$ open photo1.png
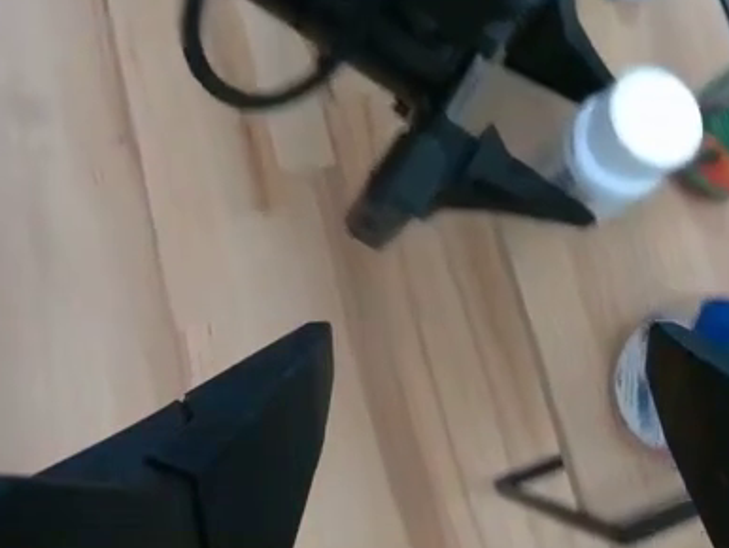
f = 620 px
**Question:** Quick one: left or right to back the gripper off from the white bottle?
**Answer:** Left.

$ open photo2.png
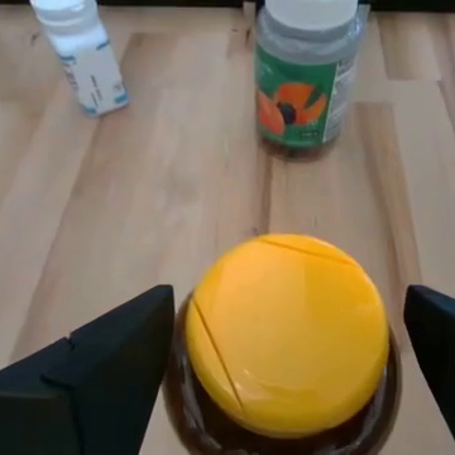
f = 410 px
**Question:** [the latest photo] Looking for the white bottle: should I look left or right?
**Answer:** Left.

